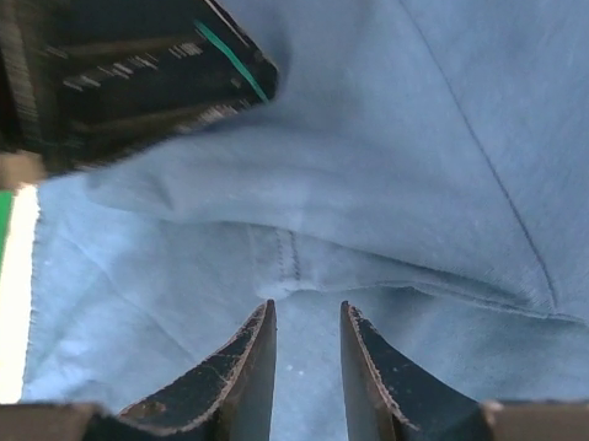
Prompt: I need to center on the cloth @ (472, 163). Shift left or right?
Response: right

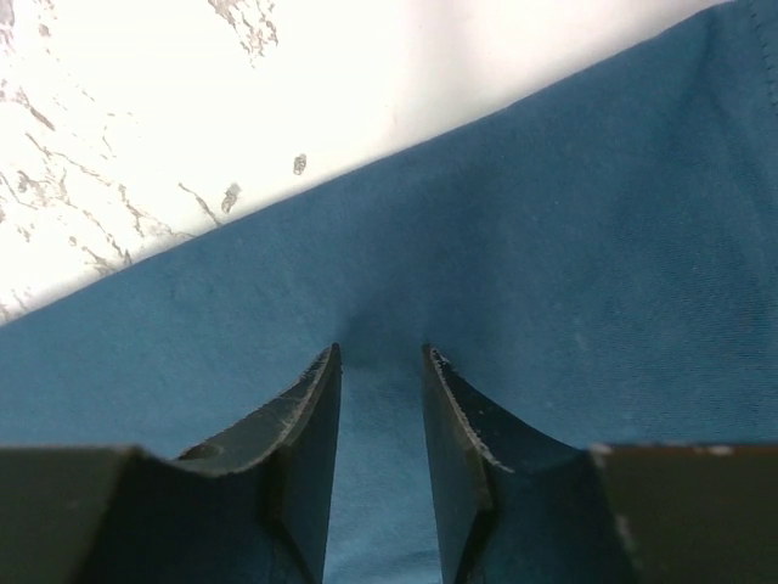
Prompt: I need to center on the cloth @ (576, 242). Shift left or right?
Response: right

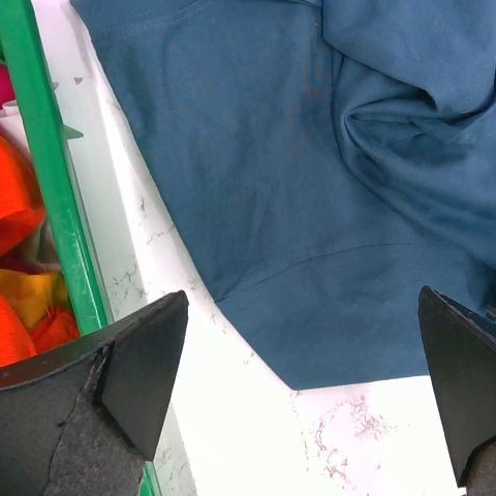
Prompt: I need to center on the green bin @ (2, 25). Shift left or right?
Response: left

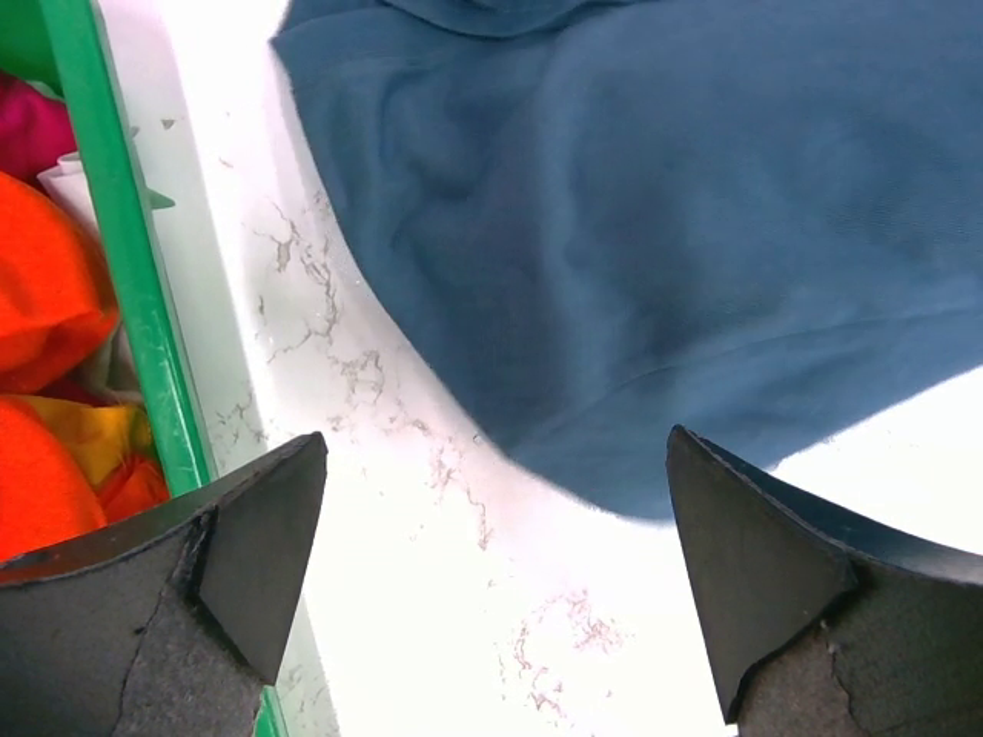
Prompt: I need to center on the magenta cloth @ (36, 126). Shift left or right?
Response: left

